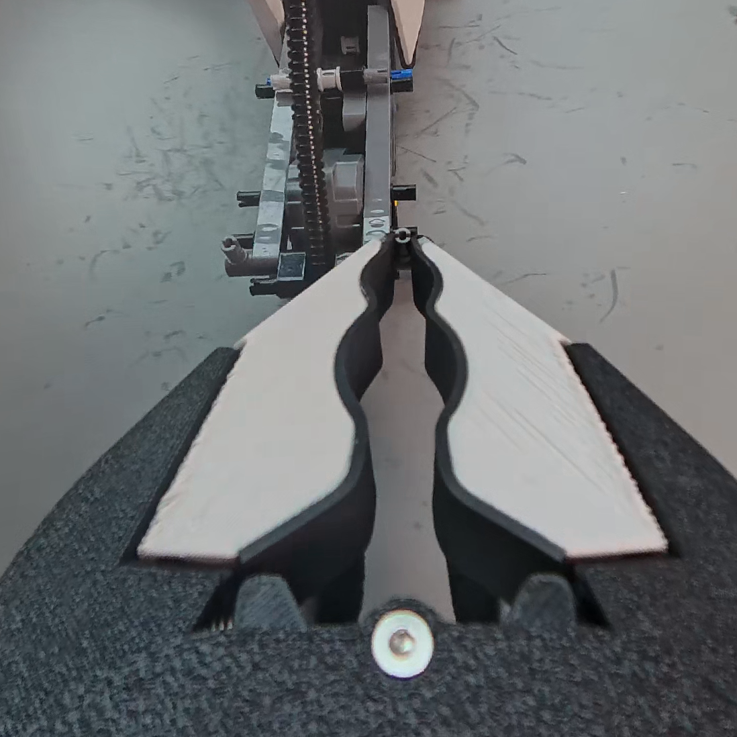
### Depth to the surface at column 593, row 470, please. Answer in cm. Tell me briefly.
The camera is 7.4 cm from the surface at column 593, row 470.

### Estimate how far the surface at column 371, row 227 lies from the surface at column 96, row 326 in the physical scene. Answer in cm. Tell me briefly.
Roughly 12.5 cm.

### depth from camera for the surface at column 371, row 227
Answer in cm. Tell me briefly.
Close to 15.5 cm.

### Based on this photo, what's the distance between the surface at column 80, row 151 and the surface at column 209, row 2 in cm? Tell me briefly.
~9.8 cm

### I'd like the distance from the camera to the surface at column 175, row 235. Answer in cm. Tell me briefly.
I'd say 22.3 cm.

